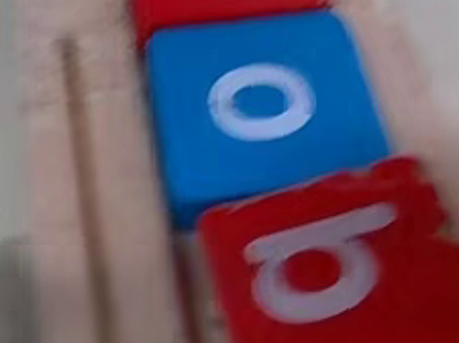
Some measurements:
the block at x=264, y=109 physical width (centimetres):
3.1
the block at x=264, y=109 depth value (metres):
0.112
